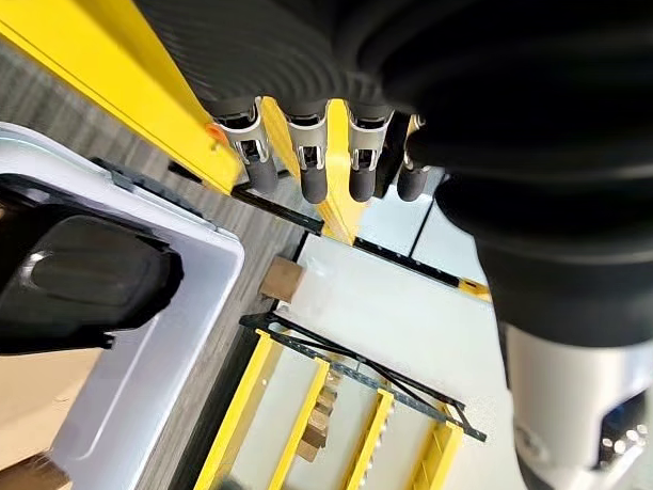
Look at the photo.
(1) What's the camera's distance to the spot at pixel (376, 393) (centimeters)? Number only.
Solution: 158.1
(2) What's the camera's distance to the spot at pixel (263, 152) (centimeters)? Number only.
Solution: 15.0
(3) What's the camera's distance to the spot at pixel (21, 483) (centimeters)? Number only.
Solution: 37.1
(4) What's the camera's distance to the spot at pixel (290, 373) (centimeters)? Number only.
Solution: 170.5
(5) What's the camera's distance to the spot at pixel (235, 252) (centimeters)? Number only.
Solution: 51.4
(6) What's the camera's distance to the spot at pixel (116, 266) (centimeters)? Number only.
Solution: 38.8
